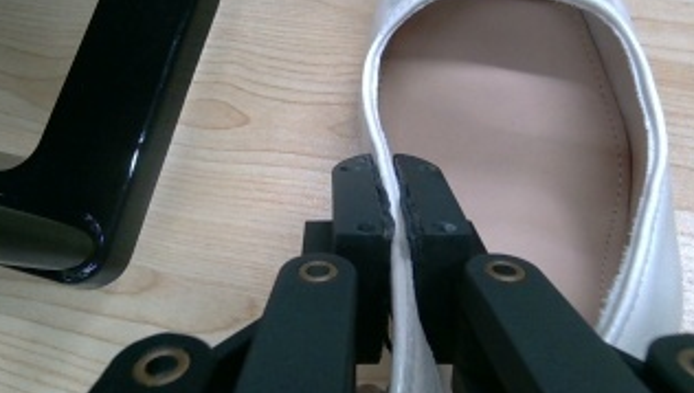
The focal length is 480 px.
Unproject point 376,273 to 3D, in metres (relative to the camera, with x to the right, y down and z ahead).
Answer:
(0.005, 0.013, 0.082)

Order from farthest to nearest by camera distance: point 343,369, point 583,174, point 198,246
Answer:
point 198,246 → point 583,174 → point 343,369

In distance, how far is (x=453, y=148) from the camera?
145 mm

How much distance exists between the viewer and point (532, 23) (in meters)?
0.149

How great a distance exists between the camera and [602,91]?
136 mm

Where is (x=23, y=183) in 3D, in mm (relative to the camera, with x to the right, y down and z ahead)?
(-106, -4, 154)

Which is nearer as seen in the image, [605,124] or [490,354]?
[490,354]

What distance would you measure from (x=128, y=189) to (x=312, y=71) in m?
0.071

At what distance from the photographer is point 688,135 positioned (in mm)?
141

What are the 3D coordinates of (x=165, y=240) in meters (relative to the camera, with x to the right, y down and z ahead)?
(-0.059, 0.014, 0.156)

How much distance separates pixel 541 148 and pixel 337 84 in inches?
2.69

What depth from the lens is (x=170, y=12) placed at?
0.532 ft

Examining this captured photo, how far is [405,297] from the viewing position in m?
0.085

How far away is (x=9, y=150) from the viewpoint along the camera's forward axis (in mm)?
172

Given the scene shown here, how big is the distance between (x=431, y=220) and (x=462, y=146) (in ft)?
0.223

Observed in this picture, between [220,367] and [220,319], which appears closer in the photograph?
[220,367]

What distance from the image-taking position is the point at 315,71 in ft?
0.532

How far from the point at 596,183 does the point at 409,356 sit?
80 mm

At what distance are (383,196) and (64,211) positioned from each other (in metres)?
0.111

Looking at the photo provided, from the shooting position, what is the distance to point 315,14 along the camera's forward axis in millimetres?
168

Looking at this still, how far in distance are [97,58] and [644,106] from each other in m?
0.165

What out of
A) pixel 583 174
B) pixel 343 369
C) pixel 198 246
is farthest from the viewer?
pixel 198 246

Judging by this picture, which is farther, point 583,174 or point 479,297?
point 583,174
